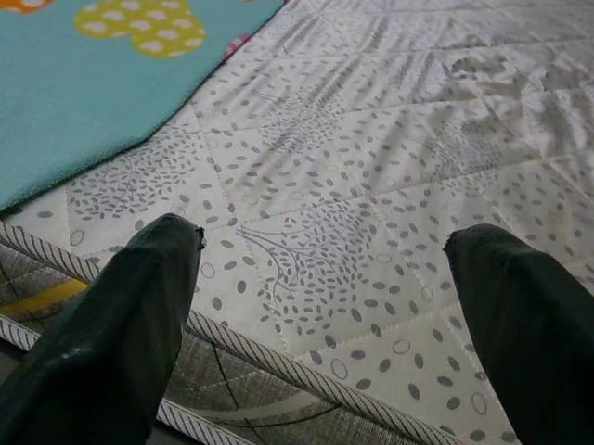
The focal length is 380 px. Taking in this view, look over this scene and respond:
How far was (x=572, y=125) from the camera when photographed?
403mm

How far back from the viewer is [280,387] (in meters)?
0.208

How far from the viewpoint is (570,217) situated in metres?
0.316

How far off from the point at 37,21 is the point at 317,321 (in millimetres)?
390

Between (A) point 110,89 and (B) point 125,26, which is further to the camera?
(B) point 125,26

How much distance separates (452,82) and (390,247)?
9.93 inches

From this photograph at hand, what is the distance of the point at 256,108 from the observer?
0.340m

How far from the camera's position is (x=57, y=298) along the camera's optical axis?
223 millimetres

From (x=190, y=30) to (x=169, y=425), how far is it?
36.9 centimetres

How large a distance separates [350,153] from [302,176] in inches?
2.08

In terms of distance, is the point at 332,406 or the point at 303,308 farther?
the point at 303,308

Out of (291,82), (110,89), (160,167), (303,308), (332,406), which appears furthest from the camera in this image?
(291,82)

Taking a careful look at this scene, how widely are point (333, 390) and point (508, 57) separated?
1.545 ft

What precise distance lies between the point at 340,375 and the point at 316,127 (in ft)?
0.688

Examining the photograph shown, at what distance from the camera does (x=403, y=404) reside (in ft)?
0.677

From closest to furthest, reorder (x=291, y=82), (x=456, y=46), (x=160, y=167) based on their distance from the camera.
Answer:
(x=160, y=167), (x=291, y=82), (x=456, y=46)

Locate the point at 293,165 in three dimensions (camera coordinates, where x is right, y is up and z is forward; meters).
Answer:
(-0.003, 0.043, 0.303)

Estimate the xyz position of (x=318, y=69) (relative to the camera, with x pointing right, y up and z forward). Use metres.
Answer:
(0.023, 0.156, 0.393)

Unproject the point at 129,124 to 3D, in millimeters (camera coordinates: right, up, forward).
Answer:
(-132, 75, 296)

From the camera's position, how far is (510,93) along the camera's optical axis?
42.3 centimetres

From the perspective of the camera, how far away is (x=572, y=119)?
41.1 cm

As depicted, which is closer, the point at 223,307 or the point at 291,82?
the point at 223,307

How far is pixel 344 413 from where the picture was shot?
20.3 cm
